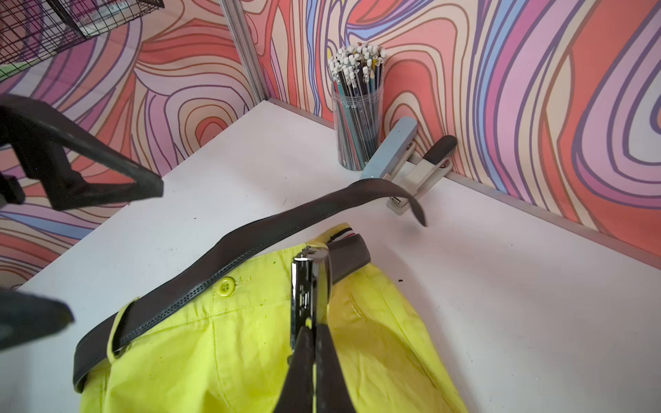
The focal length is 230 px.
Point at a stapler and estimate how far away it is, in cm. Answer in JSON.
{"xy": [396, 152], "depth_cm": 40.6}
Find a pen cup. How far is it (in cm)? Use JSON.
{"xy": [356, 108], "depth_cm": 36.9}
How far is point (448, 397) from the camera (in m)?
0.230
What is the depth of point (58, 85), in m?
0.411
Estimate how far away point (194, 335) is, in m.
0.202
